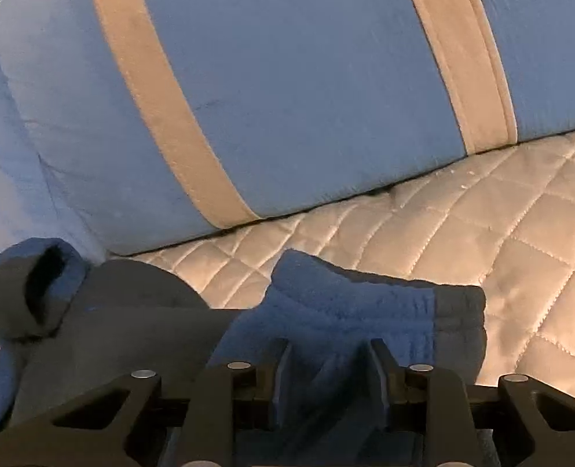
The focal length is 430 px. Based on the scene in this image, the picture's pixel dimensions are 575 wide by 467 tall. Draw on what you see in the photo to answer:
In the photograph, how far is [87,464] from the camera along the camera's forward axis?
55mm

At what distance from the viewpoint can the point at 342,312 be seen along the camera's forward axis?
0.426 ft

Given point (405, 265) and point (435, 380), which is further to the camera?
point (405, 265)

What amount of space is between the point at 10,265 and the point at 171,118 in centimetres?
20.6

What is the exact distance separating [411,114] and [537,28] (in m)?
0.106

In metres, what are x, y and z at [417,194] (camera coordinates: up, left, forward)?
(0.028, -0.091, 0.295)

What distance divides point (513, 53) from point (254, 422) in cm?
26.3

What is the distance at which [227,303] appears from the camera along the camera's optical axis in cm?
34.1

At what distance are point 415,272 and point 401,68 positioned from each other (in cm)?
13.1

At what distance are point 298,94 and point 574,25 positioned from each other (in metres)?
0.195

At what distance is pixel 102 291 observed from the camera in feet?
1.155

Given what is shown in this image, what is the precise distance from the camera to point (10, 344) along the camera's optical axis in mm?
350

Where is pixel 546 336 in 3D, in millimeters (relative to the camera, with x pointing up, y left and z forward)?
(-53, -131, 188)

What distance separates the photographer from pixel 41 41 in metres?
0.312

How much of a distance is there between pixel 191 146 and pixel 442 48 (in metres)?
0.196

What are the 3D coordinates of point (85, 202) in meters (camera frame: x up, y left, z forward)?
(0.031, 0.200, 0.395)

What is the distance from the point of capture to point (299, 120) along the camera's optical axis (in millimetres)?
296

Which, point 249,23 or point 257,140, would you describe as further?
point 257,140

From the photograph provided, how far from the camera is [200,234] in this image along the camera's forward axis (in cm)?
38.6

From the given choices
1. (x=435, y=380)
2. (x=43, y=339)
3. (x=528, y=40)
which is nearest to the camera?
(x=435, y=380)

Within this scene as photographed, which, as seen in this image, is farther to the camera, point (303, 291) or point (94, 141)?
point (94, 141)

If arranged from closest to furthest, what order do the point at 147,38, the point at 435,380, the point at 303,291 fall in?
1. the point at 435,380
2. the point at 303,291
3. the point at 147,38

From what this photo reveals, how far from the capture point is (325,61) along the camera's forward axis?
267 mm
